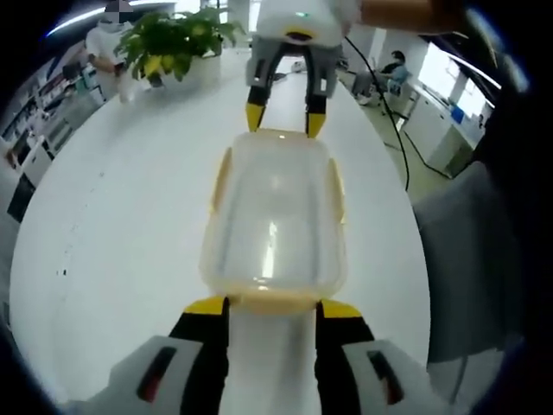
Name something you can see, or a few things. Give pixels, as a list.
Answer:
- potted plant (173, 43)
- white table (113, 225)
- clear plastic container (272, 216)
- black cable (390, 117)

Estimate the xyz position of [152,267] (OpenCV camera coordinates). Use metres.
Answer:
(-0.146, 0.063, 0.177)

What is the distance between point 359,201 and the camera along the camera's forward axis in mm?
254

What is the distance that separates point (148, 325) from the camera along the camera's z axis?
14.1 centimetres

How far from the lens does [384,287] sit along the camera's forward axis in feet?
0.614

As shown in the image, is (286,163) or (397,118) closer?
(286,163)

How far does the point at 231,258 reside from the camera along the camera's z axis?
6.67 inches

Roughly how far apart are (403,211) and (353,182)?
0.345 feet

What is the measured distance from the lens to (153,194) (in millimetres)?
230

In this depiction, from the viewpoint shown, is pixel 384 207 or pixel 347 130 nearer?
pixel 384 207

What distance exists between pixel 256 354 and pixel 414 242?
27.1 cm

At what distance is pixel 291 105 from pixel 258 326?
452 millimetres

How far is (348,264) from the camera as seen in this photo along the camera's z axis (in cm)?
20.2

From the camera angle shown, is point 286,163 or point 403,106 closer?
point 286,163

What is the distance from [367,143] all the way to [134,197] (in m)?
0.460

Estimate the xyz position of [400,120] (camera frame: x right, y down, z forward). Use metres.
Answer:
(2.485, -1.848, 2.591)

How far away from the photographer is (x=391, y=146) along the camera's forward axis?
1.984 m

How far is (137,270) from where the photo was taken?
0.564 ft
